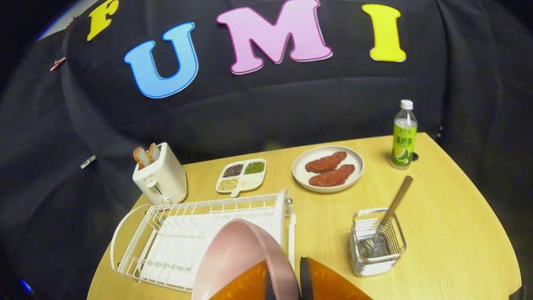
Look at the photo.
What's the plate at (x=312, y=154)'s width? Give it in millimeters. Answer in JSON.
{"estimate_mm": 199}
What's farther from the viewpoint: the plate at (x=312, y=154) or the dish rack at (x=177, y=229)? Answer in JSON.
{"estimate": "plate"}
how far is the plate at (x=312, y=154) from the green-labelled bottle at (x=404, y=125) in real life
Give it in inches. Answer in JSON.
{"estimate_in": 11.5}
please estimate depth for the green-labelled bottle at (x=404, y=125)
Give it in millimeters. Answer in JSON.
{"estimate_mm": 435}
